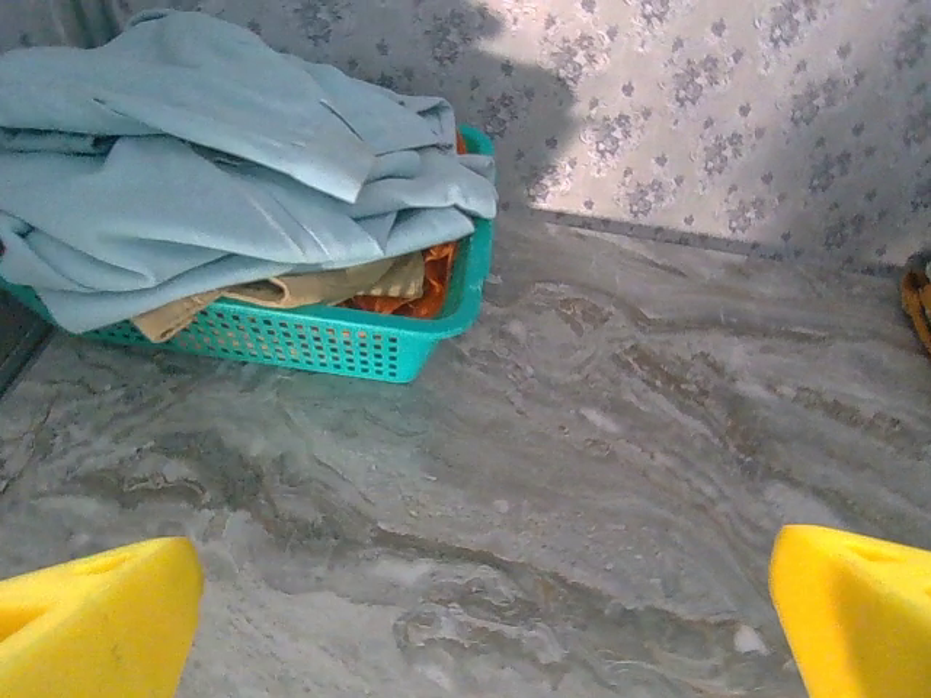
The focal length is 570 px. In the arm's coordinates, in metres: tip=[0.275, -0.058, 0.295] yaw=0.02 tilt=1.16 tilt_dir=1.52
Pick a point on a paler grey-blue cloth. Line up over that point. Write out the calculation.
Paler grey-blue cloth: pixel (217, 162)
Where the gripper would land: below the image
Error right in the image ≈ -0.142 m
Error up in the image ≈ 0.275 m
Image right, in the arm's axes = (cos(yaw), sin(yaw)) = (cos(0.02), sin(0.02)) = (1.000, 0.020)
Image up, in the arm's axes = (-sin(yaw), cos(yaw)) = (-0.020, 1.000)
Move = error right × image right + error up × image up = -0.142 × (1.000, 0.020) + 0.275 × (-0.020, 1.000) = (-0.147, 0.272) m
Target = tip + move = (0.275, -0.058) + (-0.147, 0.272) = (0.128, 0.214) m
Length of the move = √((-0.147)² + 0.272²) = 0.309 m
Already lined up (within 0.02 m)? 0.309 ≥ 0.02, so no
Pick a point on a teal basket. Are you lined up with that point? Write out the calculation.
Teal basket: pixel (351, 342)
Where the gripper would land: below the image
Error right in the image ≈ -0.052 m
Error up in the image ≈ 0.227 m
Image right, in the arm's axes = (cos(yaw), sin(yaw)) = (cos(0.02), sin(0.02)) = (1.000, 0.020)
Image up, in the arm's axes = (-sin(yaw), cos(yaw)) = (-0.020, 1.000)
Move = error right × image right + error up × image up = -0.052 × (1.000, 0.020) + 0.227 × (-0.020, 1.000) = (-0.057, 0.226) m
Target = tip + move = (0.275, -0.058) + (-0.057, 0.226) = (0.218, 0.168) m
Length of the move = √((-0.057)² + 0.226²) = 0.233 m
Lined up (within 0.02 m)? 0.233 ≥ 0.02, so no
